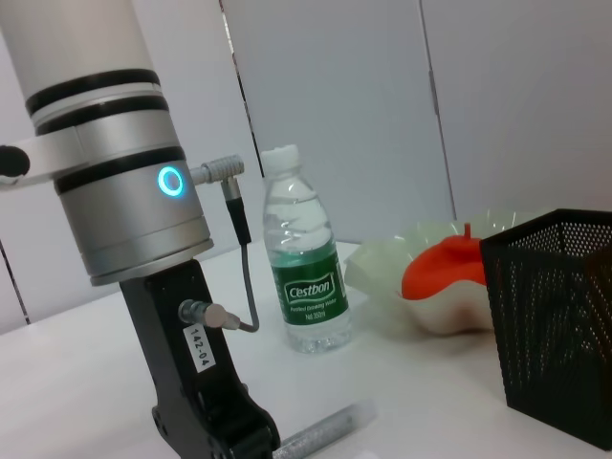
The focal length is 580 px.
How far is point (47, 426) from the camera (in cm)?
48.2
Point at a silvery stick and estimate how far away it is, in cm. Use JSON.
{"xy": [321, 436], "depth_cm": 36.7}
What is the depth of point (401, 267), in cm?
59.1
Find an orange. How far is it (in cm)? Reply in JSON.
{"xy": [445, 268], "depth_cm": 47.9}
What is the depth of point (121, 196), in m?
0.269
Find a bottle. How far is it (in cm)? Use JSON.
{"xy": [303, 278], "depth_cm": 48.4}
